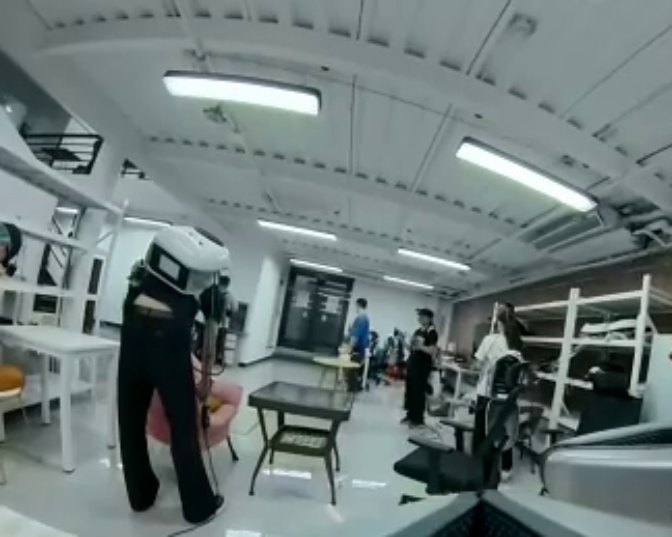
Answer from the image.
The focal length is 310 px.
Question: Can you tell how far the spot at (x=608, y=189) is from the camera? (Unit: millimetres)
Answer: around 2113 mm

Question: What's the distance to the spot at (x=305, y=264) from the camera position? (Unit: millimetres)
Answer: around 6086 mm

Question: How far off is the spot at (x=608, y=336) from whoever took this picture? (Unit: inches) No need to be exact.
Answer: around 80 in

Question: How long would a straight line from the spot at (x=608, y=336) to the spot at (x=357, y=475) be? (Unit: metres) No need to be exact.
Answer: around 2.55 m

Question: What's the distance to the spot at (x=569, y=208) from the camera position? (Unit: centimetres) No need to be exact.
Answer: around 283 cm

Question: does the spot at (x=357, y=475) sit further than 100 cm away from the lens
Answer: yep

